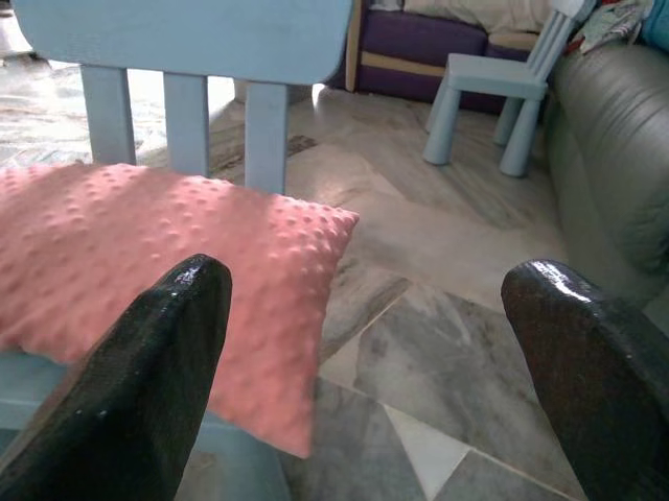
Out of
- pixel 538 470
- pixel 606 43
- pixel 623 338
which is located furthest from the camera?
pixel 606 43

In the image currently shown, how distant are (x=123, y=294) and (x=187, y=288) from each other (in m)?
0.265

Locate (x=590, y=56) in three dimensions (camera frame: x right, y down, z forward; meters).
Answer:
(0.607, -0.467, 1.020)

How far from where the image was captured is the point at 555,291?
0.271 feet

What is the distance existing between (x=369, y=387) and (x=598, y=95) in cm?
73.8

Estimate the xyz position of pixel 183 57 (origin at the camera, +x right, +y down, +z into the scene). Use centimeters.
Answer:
(-16.6, -20.6, 45.2)

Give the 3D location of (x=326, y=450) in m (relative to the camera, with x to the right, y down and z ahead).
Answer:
(-0.017, 0.295, 0.625)

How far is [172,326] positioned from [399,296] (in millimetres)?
838

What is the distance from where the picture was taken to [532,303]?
90 millimetres

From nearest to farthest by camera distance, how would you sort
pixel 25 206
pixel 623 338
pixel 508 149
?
pixel 623 338 → pixel 25 206 → pixel 508 149

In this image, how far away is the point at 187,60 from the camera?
17.82 inches

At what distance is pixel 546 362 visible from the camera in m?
0.086

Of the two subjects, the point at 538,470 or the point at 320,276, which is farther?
the point at 538,470

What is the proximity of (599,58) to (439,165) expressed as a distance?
1.674 ft

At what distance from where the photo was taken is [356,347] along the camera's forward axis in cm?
78.7

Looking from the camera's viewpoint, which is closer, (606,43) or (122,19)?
(122,19)

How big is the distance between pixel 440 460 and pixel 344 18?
0.599 metres

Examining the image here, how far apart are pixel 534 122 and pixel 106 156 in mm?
1174

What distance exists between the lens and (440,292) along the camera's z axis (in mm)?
905

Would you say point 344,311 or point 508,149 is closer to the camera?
point 344,311

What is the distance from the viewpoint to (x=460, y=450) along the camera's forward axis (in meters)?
0.642

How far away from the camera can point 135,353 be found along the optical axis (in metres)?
0.062

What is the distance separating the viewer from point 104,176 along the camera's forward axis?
42.8 cm
